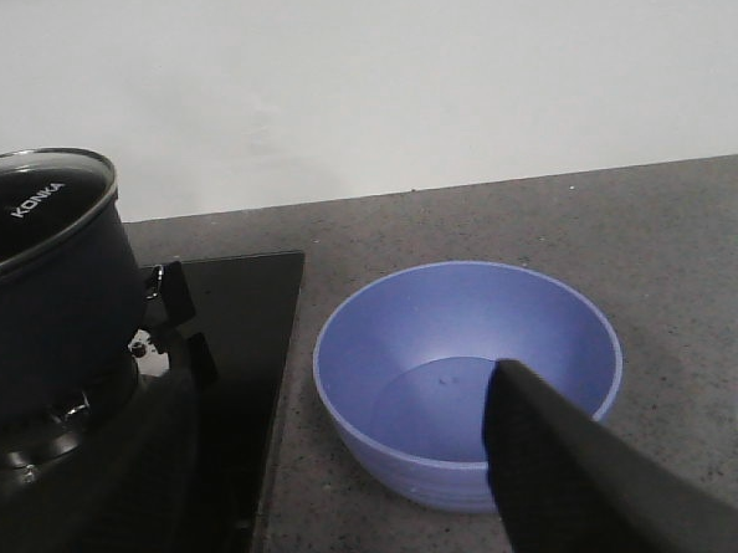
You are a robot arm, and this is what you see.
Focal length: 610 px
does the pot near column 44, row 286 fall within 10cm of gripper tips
No
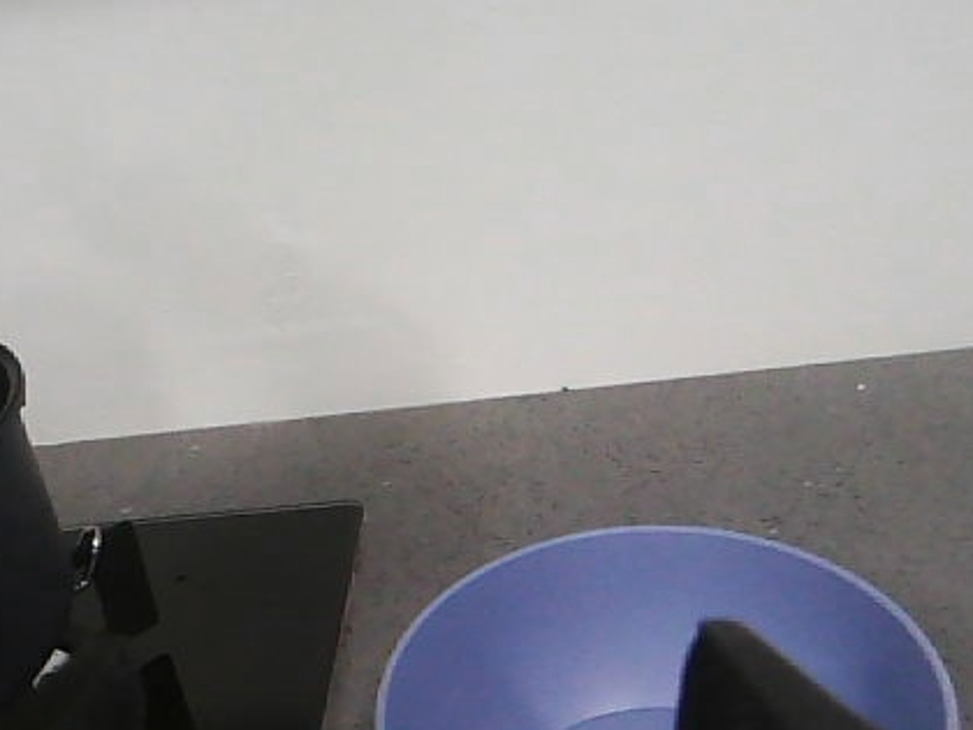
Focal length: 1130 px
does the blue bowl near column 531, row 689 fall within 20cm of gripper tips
No
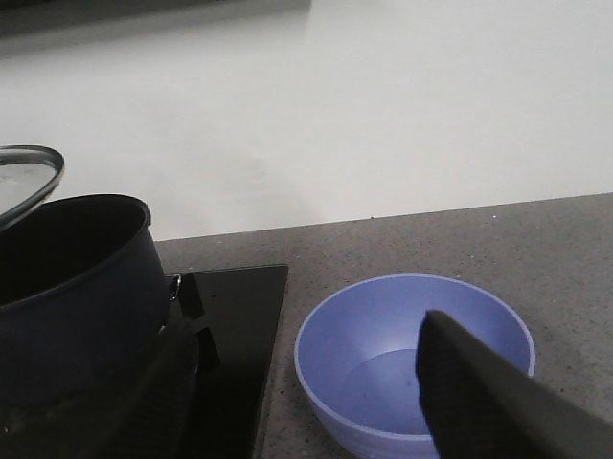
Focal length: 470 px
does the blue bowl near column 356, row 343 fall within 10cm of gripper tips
No
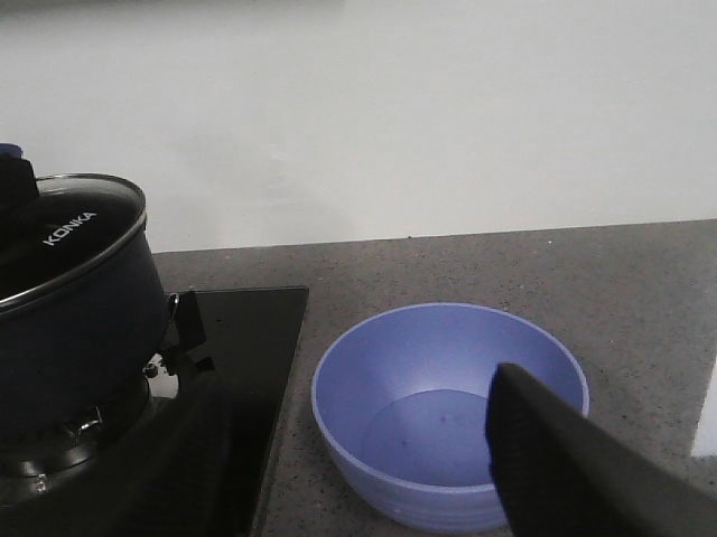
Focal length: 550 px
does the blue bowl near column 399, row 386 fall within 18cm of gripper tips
No
